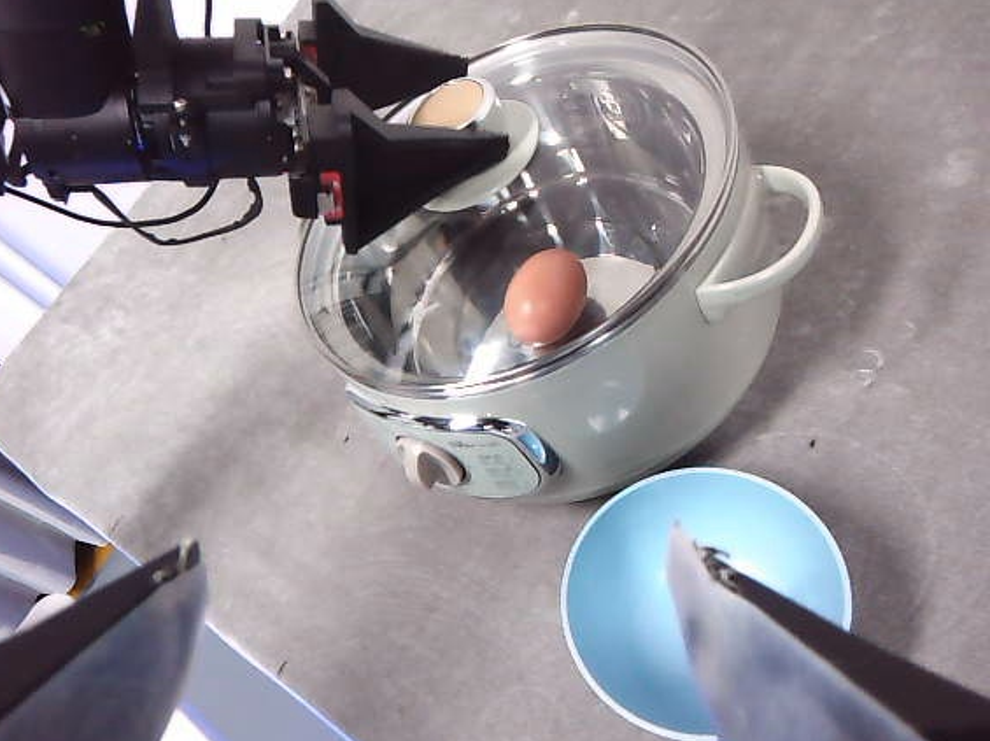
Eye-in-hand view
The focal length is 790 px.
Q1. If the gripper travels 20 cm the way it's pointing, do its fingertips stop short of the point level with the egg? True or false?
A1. true

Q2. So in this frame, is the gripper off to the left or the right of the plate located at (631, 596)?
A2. left

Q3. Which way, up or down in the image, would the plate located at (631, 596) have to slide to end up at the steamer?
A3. up

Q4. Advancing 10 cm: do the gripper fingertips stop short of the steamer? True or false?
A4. true

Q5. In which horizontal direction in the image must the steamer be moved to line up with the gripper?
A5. left

